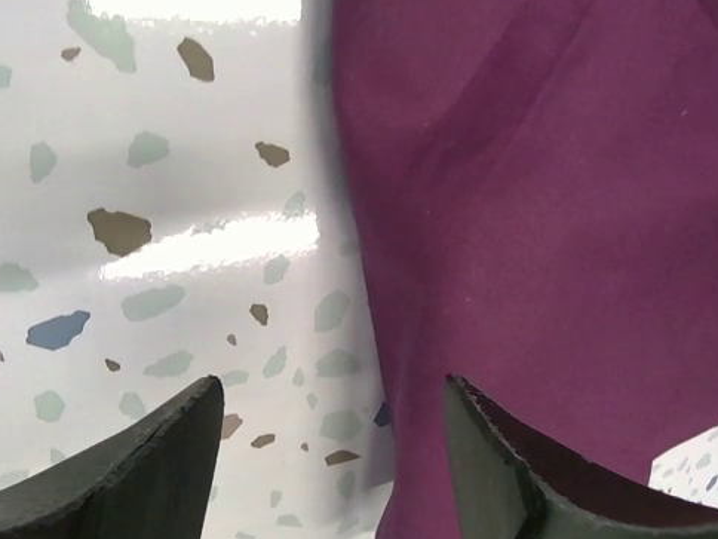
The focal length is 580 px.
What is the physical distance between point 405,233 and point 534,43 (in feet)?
0.273

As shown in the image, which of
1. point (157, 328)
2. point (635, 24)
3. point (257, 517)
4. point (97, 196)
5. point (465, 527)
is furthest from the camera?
point (257, 517)

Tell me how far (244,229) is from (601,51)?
14.9 centimetres

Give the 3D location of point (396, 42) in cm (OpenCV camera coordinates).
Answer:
(1.2, -7.1, 18.3)

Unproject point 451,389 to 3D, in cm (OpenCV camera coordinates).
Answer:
(2.2, 2.8, 13.3)

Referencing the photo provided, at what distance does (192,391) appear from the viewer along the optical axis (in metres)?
0.131

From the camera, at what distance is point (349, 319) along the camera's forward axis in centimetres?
23.8

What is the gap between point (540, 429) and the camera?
0.782 feet

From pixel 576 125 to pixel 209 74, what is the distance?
12.9 cm

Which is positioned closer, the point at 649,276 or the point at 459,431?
the point at 459,431

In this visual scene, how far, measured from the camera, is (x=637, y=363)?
26.2 cm

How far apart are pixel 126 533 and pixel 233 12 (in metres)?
0.150

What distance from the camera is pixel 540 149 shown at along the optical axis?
8.01 inches

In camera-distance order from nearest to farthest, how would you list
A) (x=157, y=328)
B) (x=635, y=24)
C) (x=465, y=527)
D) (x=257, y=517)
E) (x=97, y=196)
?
(x=465, y=527) < (x=97, y=196) < (x=157, y=328) < (x=635, y=24) < (x=257, y=517)

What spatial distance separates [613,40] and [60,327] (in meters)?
0.224

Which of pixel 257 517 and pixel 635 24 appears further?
pixel 257 517

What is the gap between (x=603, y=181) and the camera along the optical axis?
215 mm

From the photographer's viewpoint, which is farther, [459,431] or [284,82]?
[284,82]

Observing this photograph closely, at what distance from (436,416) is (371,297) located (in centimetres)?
5.3

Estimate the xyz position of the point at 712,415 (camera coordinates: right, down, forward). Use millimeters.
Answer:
(198, 81, 316)

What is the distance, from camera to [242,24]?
180mm

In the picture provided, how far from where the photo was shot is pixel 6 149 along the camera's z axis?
0.535 ft

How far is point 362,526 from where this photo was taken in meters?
0.288
